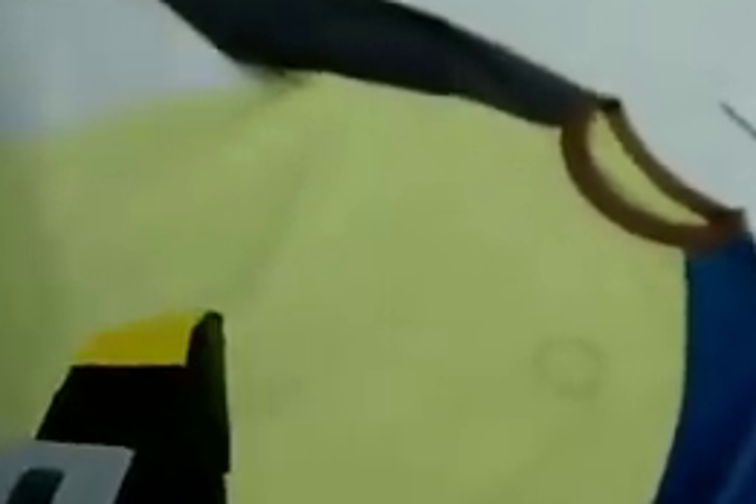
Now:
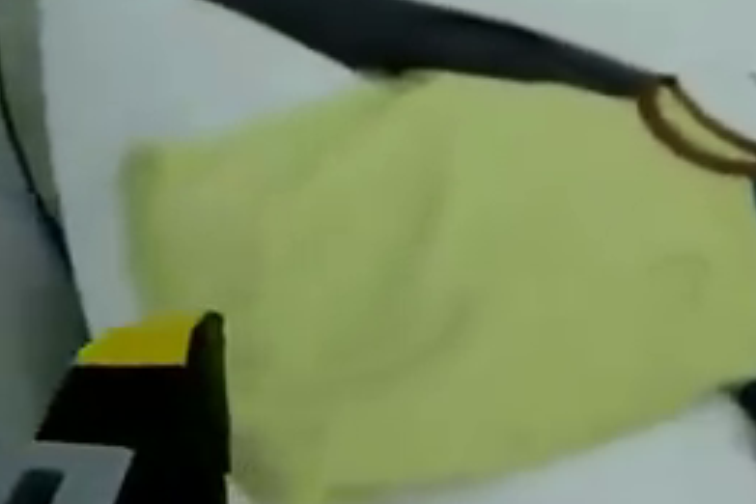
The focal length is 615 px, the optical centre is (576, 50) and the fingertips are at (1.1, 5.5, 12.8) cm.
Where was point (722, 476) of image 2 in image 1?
out of view
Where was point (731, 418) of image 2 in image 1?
out of view
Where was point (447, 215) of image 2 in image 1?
[288, 258]
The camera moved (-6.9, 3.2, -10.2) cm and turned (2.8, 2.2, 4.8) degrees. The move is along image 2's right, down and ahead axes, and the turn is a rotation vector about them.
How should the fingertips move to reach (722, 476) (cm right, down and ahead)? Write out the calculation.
In image 1: out of view, so can't triangulate
Depth by eye ≈ 24.8 cm
Right of the camera ≈ 7.3 cm
Down from the camera ≈ 21.4 cm
Offset = (right, down, depth) - fingertips = (7.3, 21.4, 24.8) - (1.1, 5.5, 12.8) = (6.2, 15.9, 12.0) cm
Is that point where the fingertips would close? no
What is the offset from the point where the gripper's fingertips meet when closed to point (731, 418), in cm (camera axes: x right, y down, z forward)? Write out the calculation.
In image 1: out of view, so can't triangulate
Depth by eye ≈ 27.7 cm
Right of the camera ≈ 8.2 cm
Down from the camera ≈ 19.6 cm
Offset = (right, down, depth) - fingertips = (8.2, 19.6, 27.7) - (1.1, 5.5, 12.8) = (7.1, 14.1, 14.9) cm
Is that point where the fingertips would close? no
